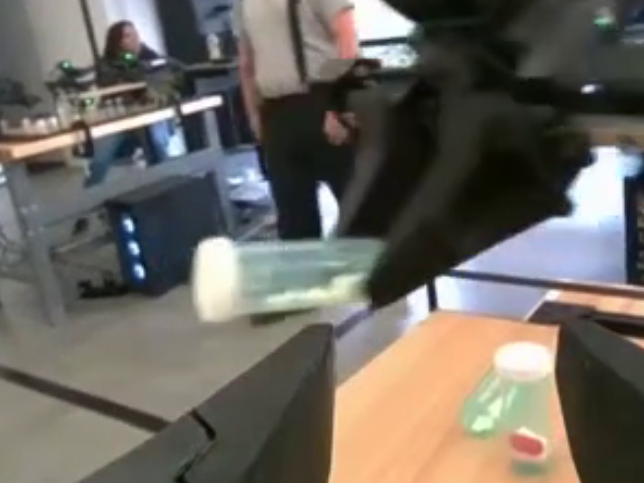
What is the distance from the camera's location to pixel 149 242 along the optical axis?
3355 millimetres

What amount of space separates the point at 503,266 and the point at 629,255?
1.989ft

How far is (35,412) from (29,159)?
1.225m

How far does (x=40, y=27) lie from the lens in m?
4.093

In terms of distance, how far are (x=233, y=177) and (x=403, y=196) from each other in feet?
13.843

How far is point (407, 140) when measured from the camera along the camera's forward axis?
0.270m

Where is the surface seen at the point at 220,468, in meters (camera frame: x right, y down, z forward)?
(-0.009, 0.020, 0.064)

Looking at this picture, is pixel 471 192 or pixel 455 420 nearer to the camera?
pixel 471 192

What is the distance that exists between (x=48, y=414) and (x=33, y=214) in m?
1.059

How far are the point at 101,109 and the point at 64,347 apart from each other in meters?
1.166

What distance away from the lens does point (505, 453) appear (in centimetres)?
36.0

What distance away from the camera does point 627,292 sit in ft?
2.766

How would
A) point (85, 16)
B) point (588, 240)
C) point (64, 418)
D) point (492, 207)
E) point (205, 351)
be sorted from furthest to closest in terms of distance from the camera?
point (85, 16), point (588, 240), point (205, 351), point (64, 418), point (492, 207)

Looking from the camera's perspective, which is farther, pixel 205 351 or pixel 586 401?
pixel 205 351

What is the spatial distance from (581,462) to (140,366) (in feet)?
9.136

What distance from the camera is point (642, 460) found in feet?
0.246

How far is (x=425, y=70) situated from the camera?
0.880 ft

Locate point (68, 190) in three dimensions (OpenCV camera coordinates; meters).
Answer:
(-1.168, -0.239, 3.369)

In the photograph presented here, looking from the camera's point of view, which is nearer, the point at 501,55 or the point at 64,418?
the point at 501,55

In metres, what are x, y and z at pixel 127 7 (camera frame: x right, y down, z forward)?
(-1.245, -1.510, 4.623)

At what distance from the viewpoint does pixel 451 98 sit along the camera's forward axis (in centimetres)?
25.5

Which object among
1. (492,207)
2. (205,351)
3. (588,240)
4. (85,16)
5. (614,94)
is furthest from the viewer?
(85,16)

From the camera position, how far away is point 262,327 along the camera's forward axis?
289.0 centimetres
